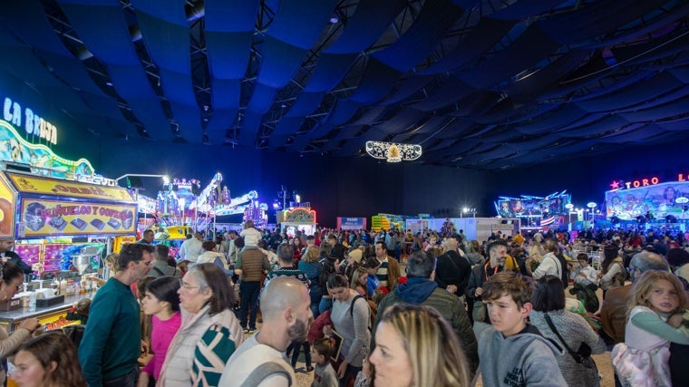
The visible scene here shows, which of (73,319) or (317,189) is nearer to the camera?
(73,319)

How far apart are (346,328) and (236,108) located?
1336cm

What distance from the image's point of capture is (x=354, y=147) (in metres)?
23.5

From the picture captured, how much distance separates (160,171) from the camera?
20.1 meters

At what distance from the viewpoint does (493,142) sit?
2372 centimetres

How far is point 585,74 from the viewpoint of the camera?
46.6ft

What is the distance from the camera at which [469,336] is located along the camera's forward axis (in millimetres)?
2576

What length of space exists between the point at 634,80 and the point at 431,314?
54.4ft

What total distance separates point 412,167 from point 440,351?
2880 centimetres

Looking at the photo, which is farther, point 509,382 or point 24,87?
point 24,87

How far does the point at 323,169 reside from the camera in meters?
25.8

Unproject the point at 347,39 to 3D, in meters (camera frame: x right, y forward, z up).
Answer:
(0.08, 9.83, 3.95)

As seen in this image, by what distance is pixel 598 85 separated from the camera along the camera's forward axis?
57.4ft

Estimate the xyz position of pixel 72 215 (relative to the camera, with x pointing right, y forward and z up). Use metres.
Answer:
(-3.46, 4.89, -0.28)

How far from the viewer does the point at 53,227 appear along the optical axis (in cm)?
459

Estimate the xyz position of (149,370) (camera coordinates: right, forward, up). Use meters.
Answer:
(-1.23, 2.42, -1.11)

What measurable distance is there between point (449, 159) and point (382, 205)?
6113 millimetres

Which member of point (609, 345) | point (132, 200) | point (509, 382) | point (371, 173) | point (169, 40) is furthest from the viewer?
point (371, 173)

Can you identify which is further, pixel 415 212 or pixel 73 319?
pixel 415 212

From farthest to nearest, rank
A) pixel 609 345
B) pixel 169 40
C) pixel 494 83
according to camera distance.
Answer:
pixel 494 83, pixel 169 40, pixel 609 345

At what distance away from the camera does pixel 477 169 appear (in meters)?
33.4

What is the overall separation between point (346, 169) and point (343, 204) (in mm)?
2420

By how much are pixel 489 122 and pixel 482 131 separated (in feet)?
9.08
